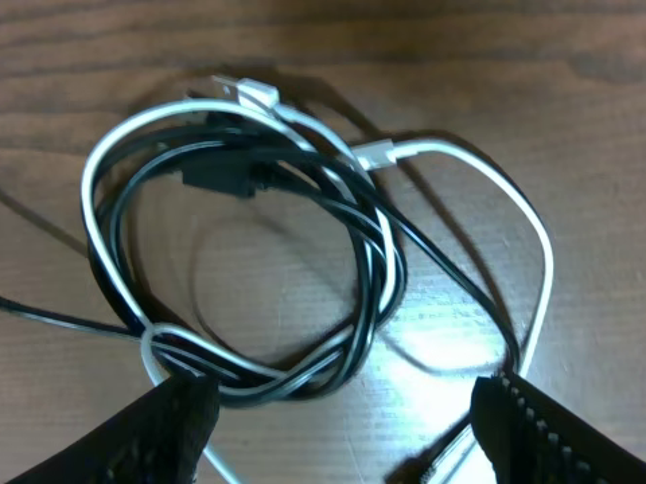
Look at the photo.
**Tell me how far it is between the point at x=19, y=406 and the point at x=275, y=43. [inches]**
8.8 inches

**What's the z-distance of the point at x=559, y=429 from the camera? [inches]**
2.6 inches

**How far are the point at x=454, y=172 and the point at x=559, y=429 from each other? [inches]**
4.4 inches

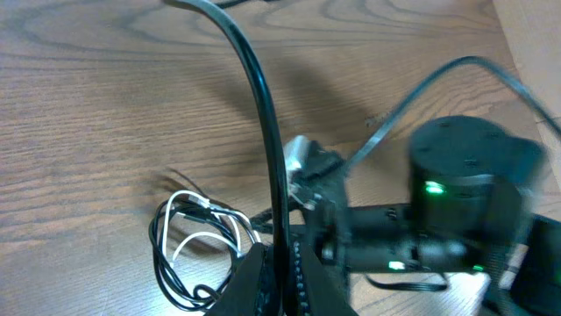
**Tell me how far it is between the point at x=159, y=190 and the point at x=464, y=266. [inches]**
13.0 inches

**What's the z-distance of the point at x=55, y=281 from the camera? [inches]**
12.0 inches

**How far are the point at x=55, y=281 and the point at x=507, y=156 from each other? [inches]**
16.6 inches

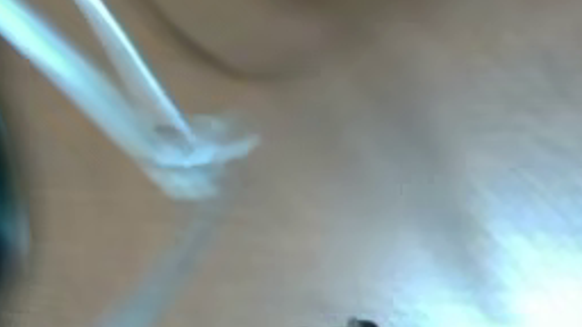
**Tell me how far it is between the point at x=574, y=53 and the point at x=221, y=244. [inches]**
4.7 inches

**What's the z-distance of the point at x=308, y=26 from the camera? [inches]**
8.1 inches

**How far are the point at x=339, y=10 and the point at x=308, y=26 from each other? [inches]**
0.4 inches

